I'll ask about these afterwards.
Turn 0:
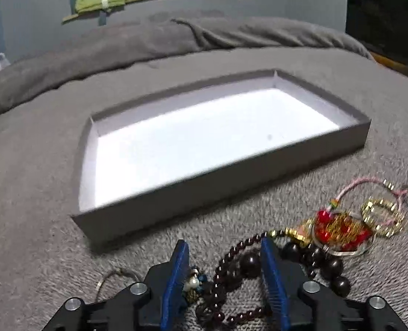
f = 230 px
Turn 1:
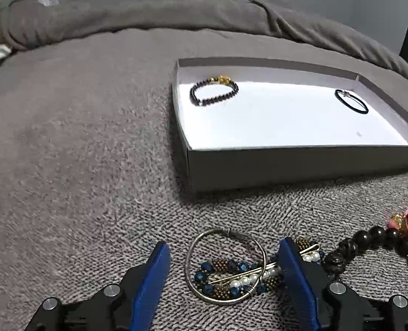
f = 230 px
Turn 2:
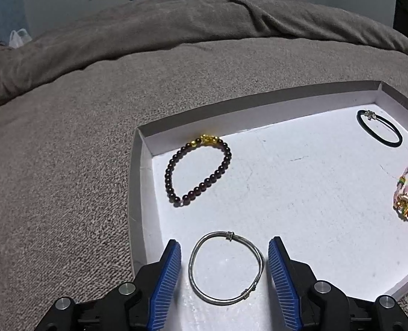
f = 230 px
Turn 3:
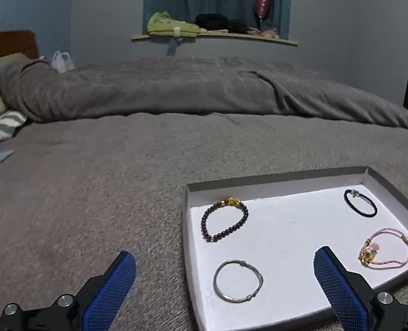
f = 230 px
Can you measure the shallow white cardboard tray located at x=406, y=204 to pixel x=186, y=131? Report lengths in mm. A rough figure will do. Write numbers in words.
Four hundred seventy-one millimetres

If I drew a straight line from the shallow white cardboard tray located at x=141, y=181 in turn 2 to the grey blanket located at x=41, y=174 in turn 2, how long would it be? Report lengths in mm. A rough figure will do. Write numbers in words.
One hundred fifty-five millimetres

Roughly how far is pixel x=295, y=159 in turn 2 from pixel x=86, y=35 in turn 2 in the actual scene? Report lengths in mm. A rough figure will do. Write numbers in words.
Six hundred fifty-one millimetres

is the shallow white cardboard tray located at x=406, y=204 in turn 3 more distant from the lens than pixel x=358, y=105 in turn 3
No

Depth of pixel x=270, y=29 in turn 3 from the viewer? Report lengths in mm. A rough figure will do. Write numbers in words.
Two thousand ninety-two millimetres

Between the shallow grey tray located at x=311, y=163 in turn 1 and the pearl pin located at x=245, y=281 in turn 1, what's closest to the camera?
The pearl pin

